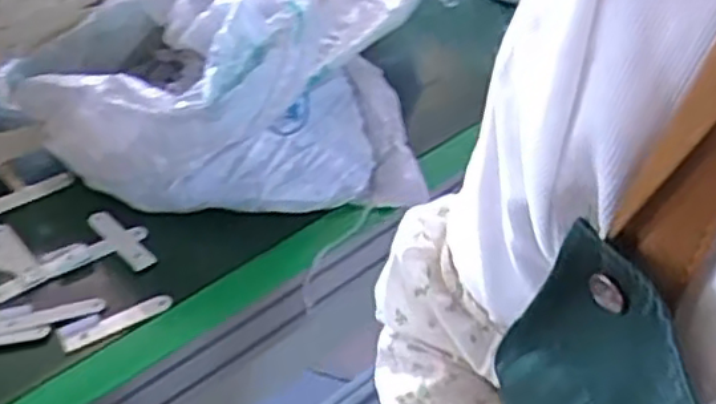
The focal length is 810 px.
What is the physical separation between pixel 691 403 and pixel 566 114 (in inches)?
3.28

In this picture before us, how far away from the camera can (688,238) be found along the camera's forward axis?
21.5 centimetres

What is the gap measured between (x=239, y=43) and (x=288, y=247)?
0.198m

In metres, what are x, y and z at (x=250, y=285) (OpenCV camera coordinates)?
(-0.100, 0.077, 0.743)

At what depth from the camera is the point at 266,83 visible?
0.719 meters

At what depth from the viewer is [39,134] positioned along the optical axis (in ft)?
2.716

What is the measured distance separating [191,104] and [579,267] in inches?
20.21

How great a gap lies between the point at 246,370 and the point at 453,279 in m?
0.459

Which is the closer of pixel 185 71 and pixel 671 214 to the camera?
pixel 671 214

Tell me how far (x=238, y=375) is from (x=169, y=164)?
21.8 cm

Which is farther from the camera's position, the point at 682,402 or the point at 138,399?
the point at 138,399

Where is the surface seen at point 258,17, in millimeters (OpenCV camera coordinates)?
(-91, -168, 733)

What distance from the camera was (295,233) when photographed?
0.791 meters

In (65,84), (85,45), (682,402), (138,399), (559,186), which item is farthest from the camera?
(85,45)

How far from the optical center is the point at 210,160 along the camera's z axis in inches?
30.06

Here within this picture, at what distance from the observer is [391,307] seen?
406mm

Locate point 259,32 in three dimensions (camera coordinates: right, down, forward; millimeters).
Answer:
(-90, -155, 733)

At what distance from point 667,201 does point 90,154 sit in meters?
0.644

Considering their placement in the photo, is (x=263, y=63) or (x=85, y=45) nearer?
(x=263, y=63)

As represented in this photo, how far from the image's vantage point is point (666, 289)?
0.725 feet

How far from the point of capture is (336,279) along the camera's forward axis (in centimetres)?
81.8

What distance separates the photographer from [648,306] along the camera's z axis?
0.692 feet

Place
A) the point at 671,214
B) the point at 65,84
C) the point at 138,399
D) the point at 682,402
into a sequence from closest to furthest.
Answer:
the point at 682,402, the point at 671,214, the point at 138,399, the point at 65,84
